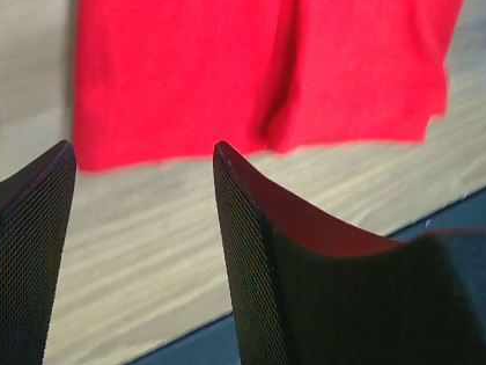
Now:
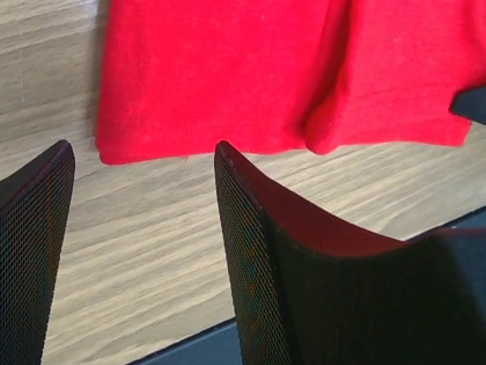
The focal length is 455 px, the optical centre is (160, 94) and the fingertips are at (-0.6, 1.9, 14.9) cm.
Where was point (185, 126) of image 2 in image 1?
[154, 135]
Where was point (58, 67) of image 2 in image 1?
[34, 86]
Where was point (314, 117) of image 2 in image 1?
[274, 122]
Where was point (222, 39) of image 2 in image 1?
[182, 55]
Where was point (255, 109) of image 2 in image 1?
[217, 117]
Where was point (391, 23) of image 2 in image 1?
[340, 33]
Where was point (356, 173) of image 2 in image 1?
[324, 173]
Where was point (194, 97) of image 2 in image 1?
[161, 108]
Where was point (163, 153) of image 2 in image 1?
[136, 160]
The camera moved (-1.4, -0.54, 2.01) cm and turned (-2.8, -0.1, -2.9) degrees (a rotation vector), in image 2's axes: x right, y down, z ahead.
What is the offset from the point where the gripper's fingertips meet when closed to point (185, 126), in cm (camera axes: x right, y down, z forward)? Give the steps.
Same point in image 1: (154, 135)
Lens distortion: small
With the camera's turn undone = (154, 135) rotated by (2.8, 0.1, 2.9) degrees = (153, 112)
Disparity in x = 153 - 185 = -32 px
Pixels from centre = 153 - 160 = -7 px
Depth = (focal length * move right - pixels from centre * move ahead) / disparity = (455 * (-1.4) - (-7) * 2.01) / (-32) = (-637 - (-14.07)) / (-32) = -622.93 / (-32) = 19.5 cm
Right of the camera = (x - centre x) * depth / focal length = (185 - 160) * 19.5 / 455 = 1.1 cm
Down from the camera = (y - centre y) * depth / focal length = (126 - 94) * 19.5 / 455 = 1.4 cm
From the fingertips = (right, down, depth) - fingertips = (1.1, 1.4, 19.5) - (-0.6, 1.9, 14.9) = (1.7, -0.5, 4.6) cm
If I closed now, would that point be between the fingertips? no
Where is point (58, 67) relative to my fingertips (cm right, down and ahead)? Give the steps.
Same point in image 1: (34, 86)
Lens distortion: small
With the camera's turn undone = (34, 86) rotated by (2.8, 0.1, 2.9) degrees = (36, 57)
Disparity in x = 36 - 58 = -22 px
Pixels from centre = 36 - 160 = -124 px
Depth = (focal length * move right - pixels from centre * move ahead) / disparity = (455 * (-1.4) - (-124) * 2.01) / (-22) = (-637 - (-249.24)) / (-22) = -387.76 / (-22) = 17.6 cm
Right of the camera = (x - centre x) * depth / focal length = (58 - 160) * 17.6 / 455 = -3.9 cm
Down from the camera = (y - centre y) * depth / focal length = (67 - 94) * 17.6 / 455 = -1.0 cm
From the fingertips = (right, down, depth) - fingertips = (-3.9, -1.0, 17.6) - (-0.6, 1.9, 14.9) = (-3.3, -2.9, 2.7) cm
If I closed now, would that point be between the fingertips? no
